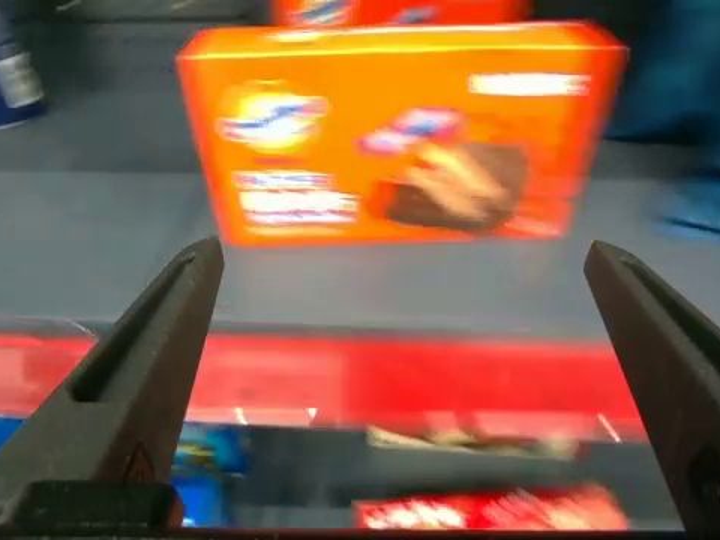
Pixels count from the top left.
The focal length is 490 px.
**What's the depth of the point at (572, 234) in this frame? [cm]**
27.2 centimetres.

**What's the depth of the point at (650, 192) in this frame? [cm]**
30.0 centimetres.

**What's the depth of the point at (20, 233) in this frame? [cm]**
28.7 centimetres.

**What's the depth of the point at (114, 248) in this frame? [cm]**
27.3 centimetres.

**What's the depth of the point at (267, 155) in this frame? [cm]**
24.1 centimetres.

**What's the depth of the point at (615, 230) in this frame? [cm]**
27.4 centimetres.

